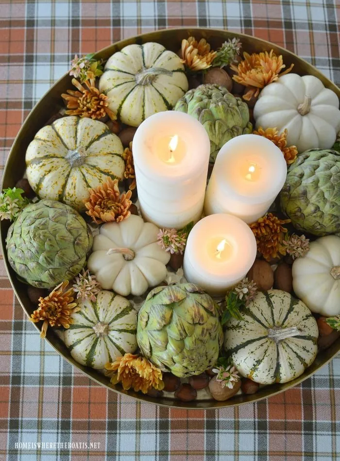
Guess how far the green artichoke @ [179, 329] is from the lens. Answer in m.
0.703 m

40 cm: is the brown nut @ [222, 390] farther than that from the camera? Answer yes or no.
yes

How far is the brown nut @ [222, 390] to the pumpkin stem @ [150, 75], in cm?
36.2 cm

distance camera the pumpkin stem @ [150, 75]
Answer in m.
0.792 m

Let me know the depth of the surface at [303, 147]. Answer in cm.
82.3 cm

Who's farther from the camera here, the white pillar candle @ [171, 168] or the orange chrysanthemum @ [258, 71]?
the orange chrysanthemum

